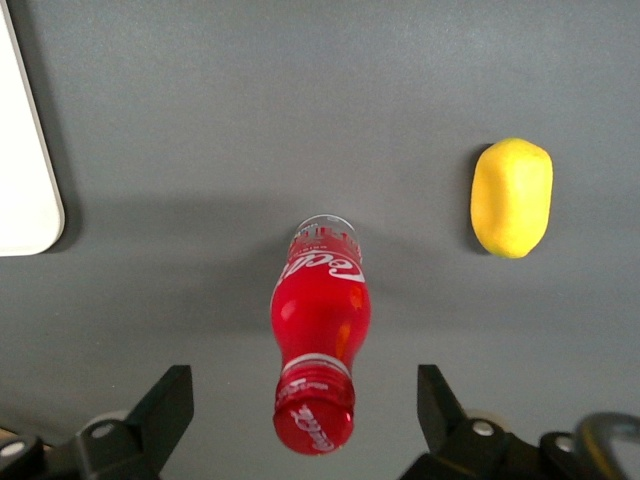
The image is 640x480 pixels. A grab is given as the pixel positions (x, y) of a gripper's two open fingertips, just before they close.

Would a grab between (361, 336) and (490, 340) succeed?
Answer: No

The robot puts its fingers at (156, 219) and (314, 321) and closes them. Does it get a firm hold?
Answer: No

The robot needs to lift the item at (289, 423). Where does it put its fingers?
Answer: [[253, 347], [380, 354]]

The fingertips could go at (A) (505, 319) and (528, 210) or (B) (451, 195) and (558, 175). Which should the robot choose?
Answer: B

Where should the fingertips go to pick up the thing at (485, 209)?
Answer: [[453, 194], [557, 201]]

